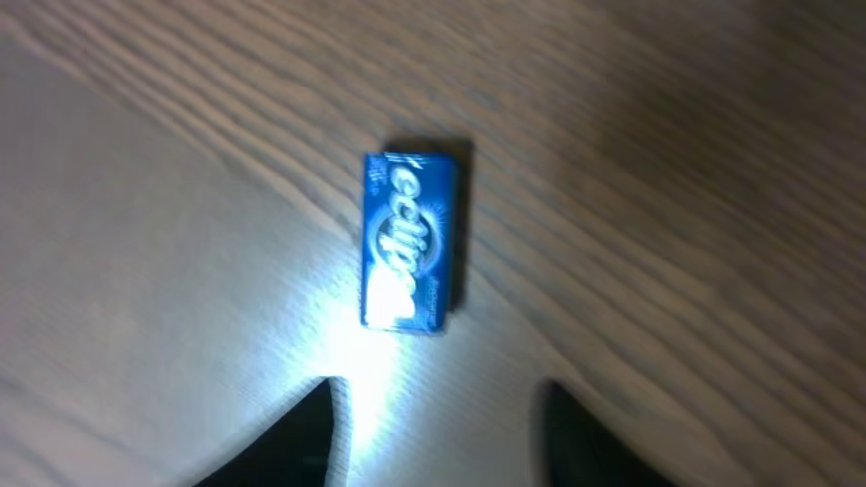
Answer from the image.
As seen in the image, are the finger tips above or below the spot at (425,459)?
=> above
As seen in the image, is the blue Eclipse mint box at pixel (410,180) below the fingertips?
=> no
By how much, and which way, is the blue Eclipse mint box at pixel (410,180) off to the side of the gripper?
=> left 1.0cm
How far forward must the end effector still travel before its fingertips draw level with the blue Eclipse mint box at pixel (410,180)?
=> 10.5cm
